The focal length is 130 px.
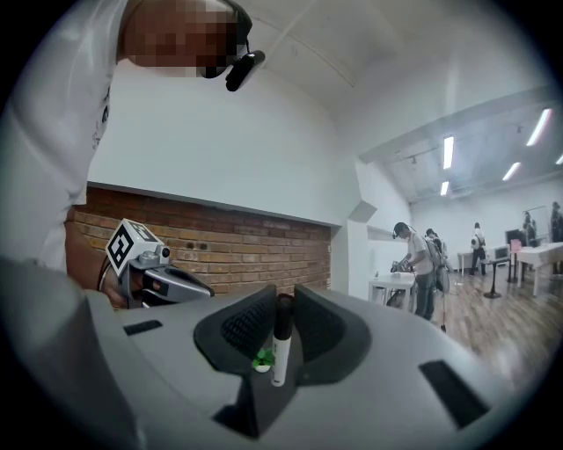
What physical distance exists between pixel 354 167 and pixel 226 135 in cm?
108.7

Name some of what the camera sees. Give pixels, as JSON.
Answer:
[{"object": "marker", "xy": [280, 347]}]

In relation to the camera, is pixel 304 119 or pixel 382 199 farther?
pixel 382 199

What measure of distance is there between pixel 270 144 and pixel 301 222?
0.635 meters

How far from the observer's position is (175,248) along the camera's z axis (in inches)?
22.56

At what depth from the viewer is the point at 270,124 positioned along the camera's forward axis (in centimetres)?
87.4

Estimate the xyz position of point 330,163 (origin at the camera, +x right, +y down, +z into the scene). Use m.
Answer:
(0.469, -0.597, 1.227)

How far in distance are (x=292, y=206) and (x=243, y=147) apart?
0.485 metres

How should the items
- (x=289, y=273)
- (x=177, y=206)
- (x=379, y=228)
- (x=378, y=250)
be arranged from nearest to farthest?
1. (x=177, y=206)
2. (x=289, y=273)
3. (x=379, y=228)
4. (x=378, y=250)

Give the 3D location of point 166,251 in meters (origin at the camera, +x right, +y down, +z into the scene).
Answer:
(-0.204, 0.052, 0.184)

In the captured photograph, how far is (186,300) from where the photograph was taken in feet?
0.462

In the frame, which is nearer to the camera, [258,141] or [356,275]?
[258,141]

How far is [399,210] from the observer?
2.814 m

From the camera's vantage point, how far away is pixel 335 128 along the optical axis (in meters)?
1.435

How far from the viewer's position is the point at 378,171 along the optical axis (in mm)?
2188

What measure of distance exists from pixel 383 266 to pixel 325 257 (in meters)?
1.669

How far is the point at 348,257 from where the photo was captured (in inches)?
41.72

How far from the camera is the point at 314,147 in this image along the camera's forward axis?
1.129m
